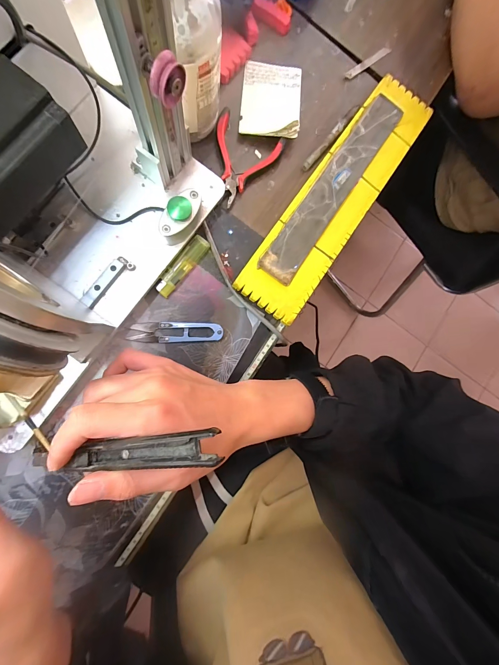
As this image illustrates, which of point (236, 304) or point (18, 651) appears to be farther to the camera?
point (236, 304)

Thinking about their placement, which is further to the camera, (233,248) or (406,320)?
(406,320)

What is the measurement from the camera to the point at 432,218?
1.978 feet

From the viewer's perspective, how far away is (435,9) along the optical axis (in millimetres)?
395

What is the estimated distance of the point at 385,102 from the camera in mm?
359

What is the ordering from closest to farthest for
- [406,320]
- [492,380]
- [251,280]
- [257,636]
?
[257,636] < [251,280] < [492,380] < [406,320]

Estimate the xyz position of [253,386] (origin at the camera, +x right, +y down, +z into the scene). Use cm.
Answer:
(0.3, 4.8, 25.2)

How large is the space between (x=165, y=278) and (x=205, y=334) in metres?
0.076

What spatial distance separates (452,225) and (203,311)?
1.876ft

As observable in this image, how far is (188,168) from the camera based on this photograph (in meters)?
0.311

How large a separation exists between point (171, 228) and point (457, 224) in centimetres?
59.7

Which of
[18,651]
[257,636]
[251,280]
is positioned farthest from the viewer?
[251,280]

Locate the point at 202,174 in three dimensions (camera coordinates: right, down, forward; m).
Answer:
(-0.052, -0.174, 0.314)

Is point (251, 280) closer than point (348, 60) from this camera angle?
Yes

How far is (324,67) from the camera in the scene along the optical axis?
36.8 cm

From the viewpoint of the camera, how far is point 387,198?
24.90 inches

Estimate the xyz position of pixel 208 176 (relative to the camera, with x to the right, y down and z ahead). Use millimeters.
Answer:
(-45, -172, 315)

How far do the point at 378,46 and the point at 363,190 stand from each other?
0.205 metres

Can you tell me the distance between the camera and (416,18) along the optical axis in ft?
1.267

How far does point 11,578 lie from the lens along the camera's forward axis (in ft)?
0.536

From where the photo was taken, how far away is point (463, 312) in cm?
109.6

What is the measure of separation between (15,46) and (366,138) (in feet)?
1.152

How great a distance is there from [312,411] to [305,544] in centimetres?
16.8
